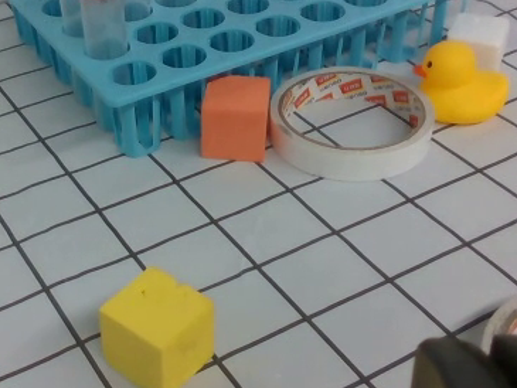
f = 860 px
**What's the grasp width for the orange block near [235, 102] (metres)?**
0.037 m.

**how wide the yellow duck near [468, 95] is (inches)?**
1.4 in.

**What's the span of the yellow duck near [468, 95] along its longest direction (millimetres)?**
52 mm.

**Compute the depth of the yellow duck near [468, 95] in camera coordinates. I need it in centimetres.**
50.5 cm.

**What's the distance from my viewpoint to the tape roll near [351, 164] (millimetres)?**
472 mm.

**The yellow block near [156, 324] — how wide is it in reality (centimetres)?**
5.0 cm.

